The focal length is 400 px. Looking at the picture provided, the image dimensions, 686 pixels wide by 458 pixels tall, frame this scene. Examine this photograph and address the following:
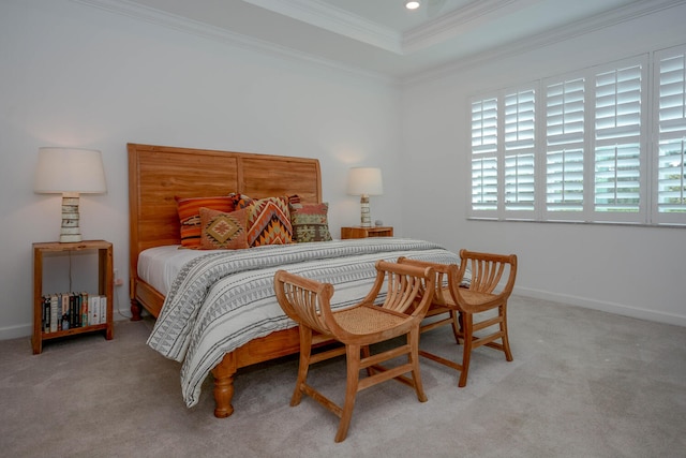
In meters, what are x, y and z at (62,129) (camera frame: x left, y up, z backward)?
(2.15, 0.77, -3.09)

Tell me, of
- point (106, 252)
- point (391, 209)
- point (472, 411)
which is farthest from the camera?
point (391, 209)

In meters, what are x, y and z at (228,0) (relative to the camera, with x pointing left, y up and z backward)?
(0.90, 1.81, -3.19)

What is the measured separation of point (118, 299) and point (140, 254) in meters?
0.47

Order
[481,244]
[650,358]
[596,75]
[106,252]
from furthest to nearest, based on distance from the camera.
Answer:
[481,244], [596,75], [106,252], [650,358]

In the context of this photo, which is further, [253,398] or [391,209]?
[391,209]

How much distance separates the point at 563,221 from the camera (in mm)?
3805

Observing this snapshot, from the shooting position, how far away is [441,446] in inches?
63.9

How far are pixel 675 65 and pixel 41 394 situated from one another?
474 cm

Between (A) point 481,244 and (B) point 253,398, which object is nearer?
(B) point 253,398

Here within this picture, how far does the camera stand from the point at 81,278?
3195 millimetres

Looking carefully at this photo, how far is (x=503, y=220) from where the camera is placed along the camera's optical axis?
429 cm

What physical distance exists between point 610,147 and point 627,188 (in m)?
0.38

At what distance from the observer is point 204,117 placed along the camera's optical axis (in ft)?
12.4

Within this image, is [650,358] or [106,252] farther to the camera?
[106,252]

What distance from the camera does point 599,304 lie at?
11.8ft

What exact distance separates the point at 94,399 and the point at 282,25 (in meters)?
3.23

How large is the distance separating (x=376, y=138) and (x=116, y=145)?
300 centimetres

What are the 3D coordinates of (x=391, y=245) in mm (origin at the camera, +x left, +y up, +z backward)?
(-356, -117, -2936)

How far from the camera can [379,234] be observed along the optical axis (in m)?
4.71

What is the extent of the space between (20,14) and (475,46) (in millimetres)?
3919

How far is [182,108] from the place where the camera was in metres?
3.66

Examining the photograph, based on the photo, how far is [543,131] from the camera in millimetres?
3896
